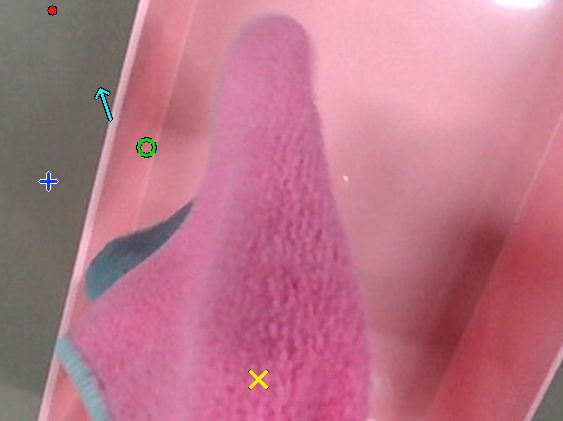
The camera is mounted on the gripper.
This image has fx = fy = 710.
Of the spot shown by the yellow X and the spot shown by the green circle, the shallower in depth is the spot shown by the yellow X.
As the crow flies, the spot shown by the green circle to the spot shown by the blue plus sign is 7.3 cm.
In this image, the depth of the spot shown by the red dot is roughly 40.1 cm.
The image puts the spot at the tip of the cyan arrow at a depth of 41.2 cm.
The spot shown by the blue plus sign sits 42.5 cm from the camera.
